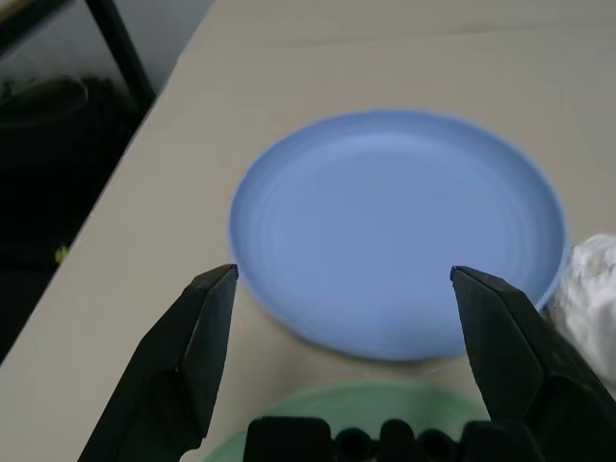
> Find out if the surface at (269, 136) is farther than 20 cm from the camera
yes
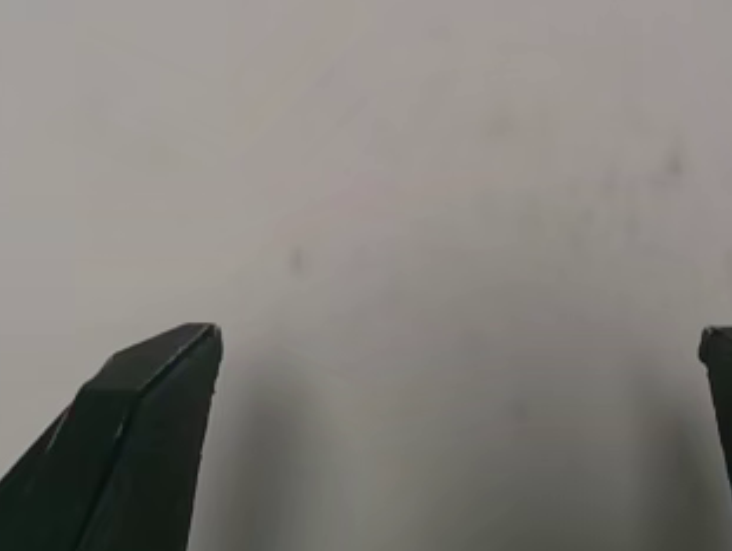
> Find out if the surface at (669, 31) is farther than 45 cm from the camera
no
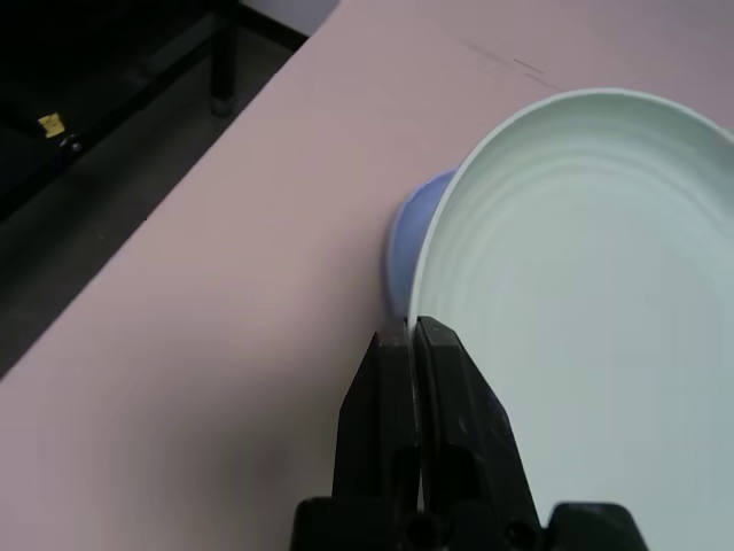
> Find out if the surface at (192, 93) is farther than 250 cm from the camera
no
